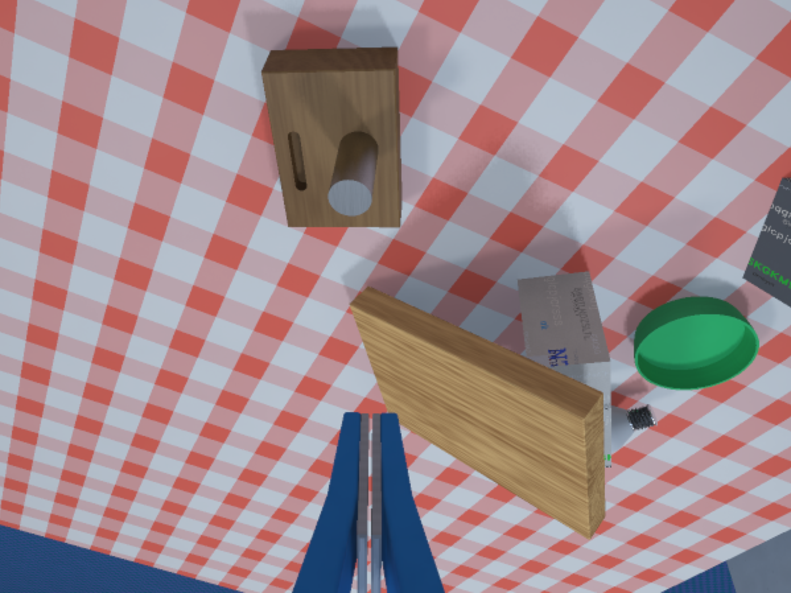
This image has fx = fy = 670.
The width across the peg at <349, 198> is 1.5 centimetres.
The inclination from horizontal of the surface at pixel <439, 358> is 37°.
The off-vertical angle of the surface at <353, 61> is 0°.
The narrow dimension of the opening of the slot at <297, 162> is 0.5 centimetres.
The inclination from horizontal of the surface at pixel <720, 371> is 81°.
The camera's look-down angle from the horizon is 46°.
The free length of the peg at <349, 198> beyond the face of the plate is 3.2 centimetres.
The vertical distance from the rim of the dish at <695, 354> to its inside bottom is 1.1 centimetres.
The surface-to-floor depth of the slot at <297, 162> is 0.6 centimetres.
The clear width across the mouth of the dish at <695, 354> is 5.2 centimetres.
